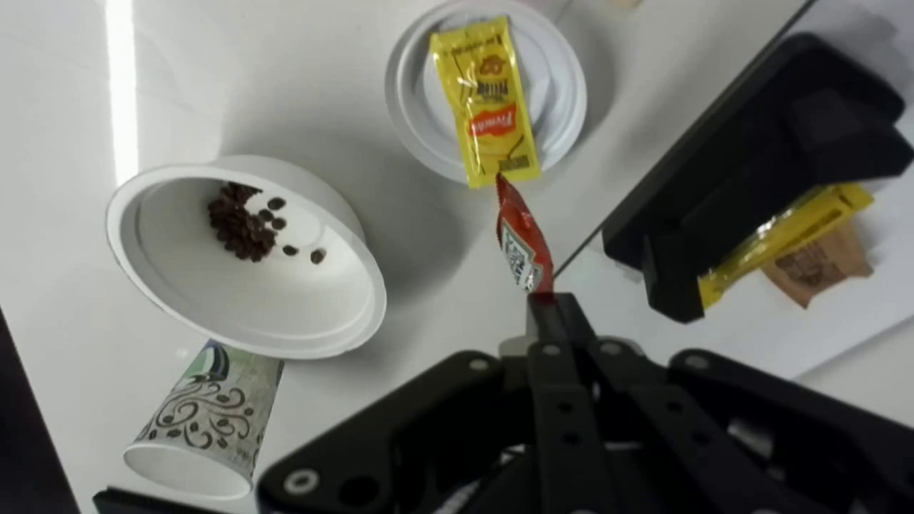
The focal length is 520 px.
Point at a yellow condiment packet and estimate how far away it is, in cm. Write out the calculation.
Position in the image: (471, 51)
Edges: (453, 112), (522, 96)
Size in pixels = √((522 - 453)² + (112 - 96)²) = 71 px
True size ≈ 3.2 cm
Distance = focal length · true size / size in pixels = 520 · 3.2 / 71 = 23.4 cm
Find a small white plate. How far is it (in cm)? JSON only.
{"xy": [553, 84], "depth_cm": 24.8}
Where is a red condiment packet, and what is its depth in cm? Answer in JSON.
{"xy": [522, 236], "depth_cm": 17.4}
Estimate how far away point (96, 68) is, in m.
0.273
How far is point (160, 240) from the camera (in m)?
0.306
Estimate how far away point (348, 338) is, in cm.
32.3
